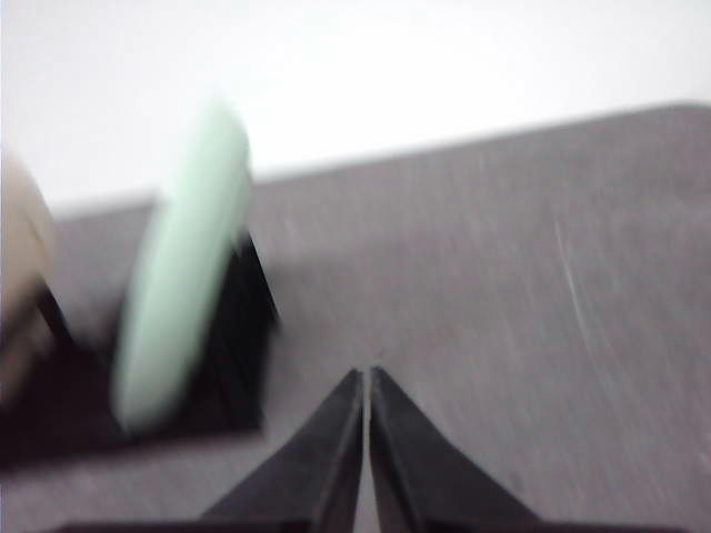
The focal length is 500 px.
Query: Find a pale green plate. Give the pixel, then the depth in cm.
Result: <183, 279>, 24 centimetres
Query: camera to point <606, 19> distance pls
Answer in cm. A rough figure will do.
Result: 63
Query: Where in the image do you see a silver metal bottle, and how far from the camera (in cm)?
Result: Can't see any silver metal bottle
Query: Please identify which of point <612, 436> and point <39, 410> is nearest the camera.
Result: point <612, 436>
